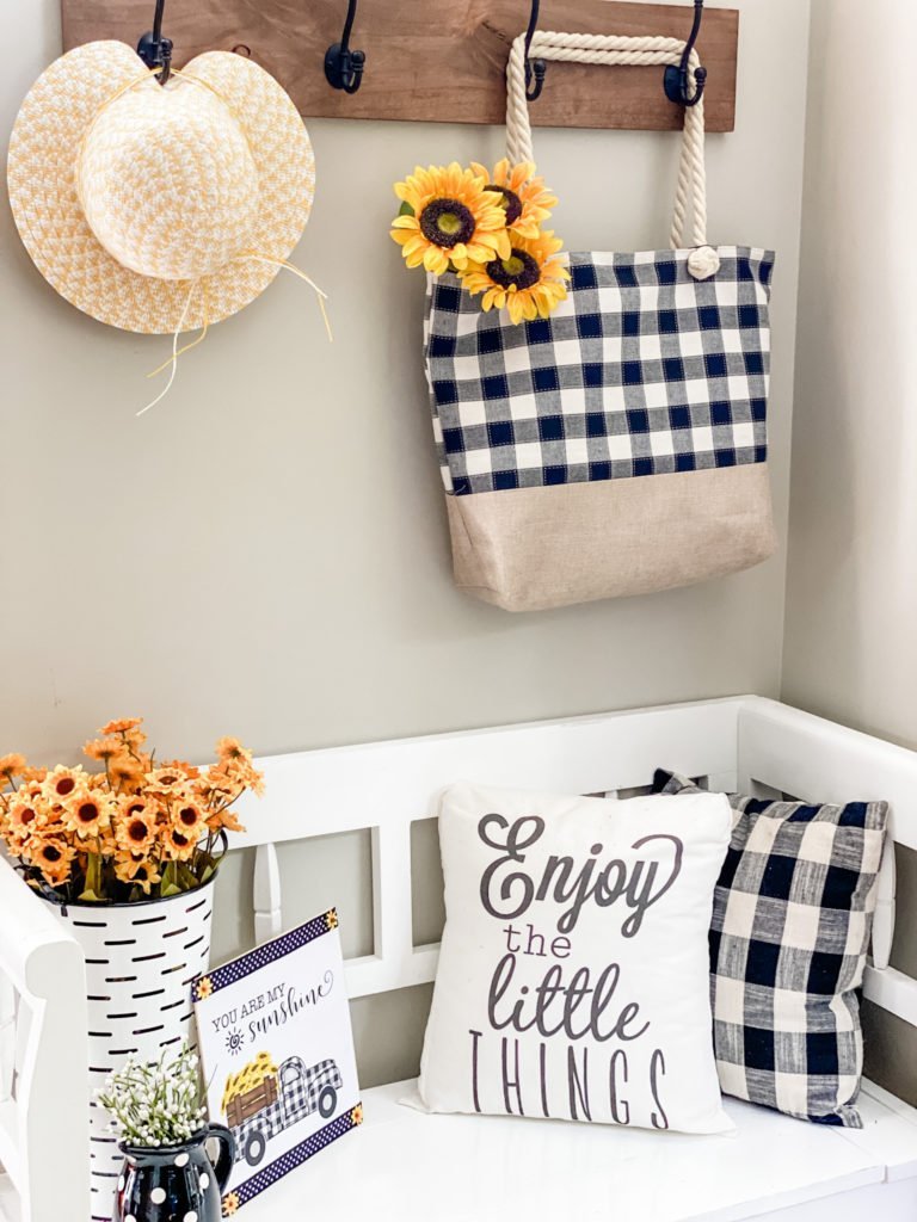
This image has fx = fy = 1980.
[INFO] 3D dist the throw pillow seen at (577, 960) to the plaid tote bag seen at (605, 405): 2.3 ft
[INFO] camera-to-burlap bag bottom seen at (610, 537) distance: 8.2 ft
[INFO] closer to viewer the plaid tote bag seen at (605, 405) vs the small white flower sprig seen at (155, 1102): the small white flower sprig
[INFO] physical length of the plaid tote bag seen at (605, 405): 2.3 ft
